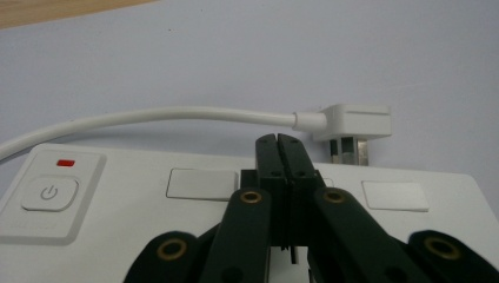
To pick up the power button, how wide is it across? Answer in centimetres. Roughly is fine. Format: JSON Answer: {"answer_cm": 2}
